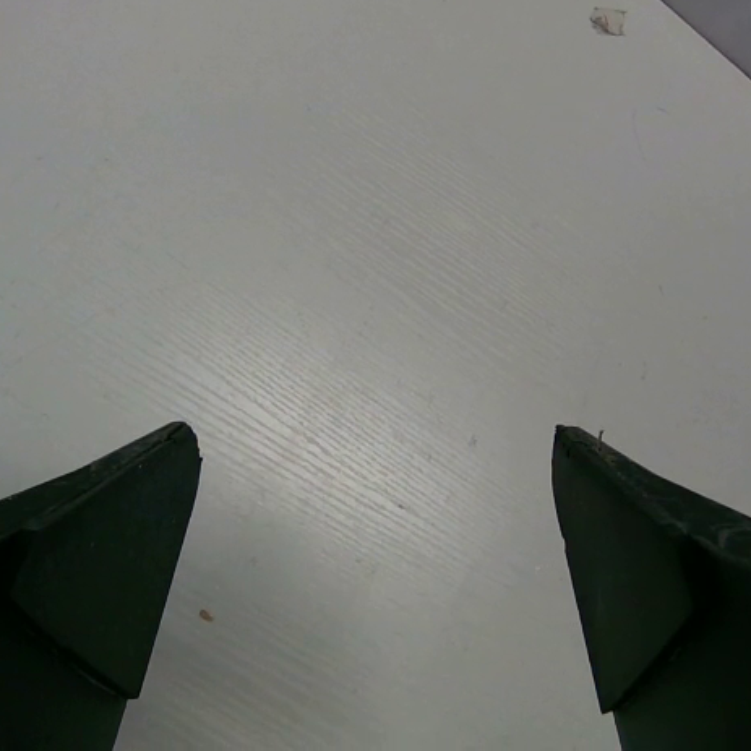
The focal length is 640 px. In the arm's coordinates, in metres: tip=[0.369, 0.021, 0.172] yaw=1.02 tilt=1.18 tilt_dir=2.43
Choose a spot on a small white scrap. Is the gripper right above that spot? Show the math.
Small white scrap: at (607, 20)
Going straight down, the gripper lands at: (260, 487)
Offset right in the image ≈ 0.209 m
Offset up in the image ≈ 0.316 m
Image right, in the arm's axes = (cos(yaw), sin(yaw)) = (cos(1.02), sin(1.02)) = (0.523, 0.852)
Image up, in the arm's axes = (-sin(yaw), cos(yaw)) = (-0.852, 0.523)
Move = offset right * image right + offset up * image up = 0.209 * (0.523, 0.852) + 0.316 * (-0.852, 0.523) = (-0.160, 0.343) m
Target = tip + move = (0.369, 0.021) + (-0.160, 0.343) = (0.209, 0.364) m
Length of the move = sqrt((-0.160)^2 + 0.343^2) = 0.378 m
Lined up (within 0.02 m)? 0.378 >= 0.02, so no
